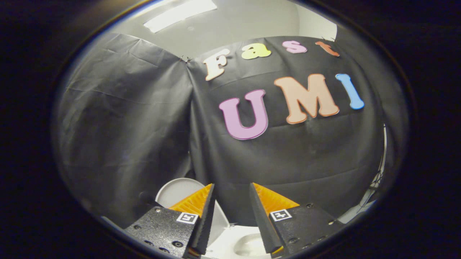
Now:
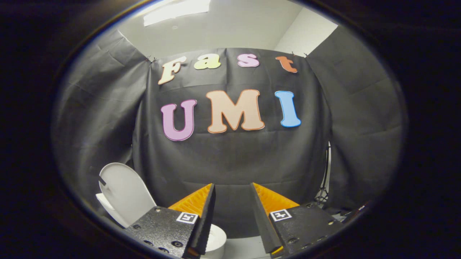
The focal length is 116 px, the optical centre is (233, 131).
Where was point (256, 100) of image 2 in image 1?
[325, 84]
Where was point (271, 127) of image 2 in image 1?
[343, 110]
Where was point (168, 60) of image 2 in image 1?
[206, 56]
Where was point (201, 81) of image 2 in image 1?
[259, 70]
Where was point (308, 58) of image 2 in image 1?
[337, 42]
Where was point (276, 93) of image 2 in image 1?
[337, 76]
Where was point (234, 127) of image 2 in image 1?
[313, 114]
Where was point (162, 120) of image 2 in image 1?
[224, 119]
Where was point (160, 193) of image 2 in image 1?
[227, 203]
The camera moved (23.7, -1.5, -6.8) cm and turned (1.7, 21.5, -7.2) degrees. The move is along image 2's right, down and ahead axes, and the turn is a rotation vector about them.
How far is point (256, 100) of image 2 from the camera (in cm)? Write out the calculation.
In image 1: (325, 84)
Lens distortion: too large to triangulate
Depth ≈ 79.1 cm
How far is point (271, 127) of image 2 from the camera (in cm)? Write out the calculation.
In image 1: (343, 110)
Lens distortion: too large to triangulate
Depth ≈ 74.7 cm
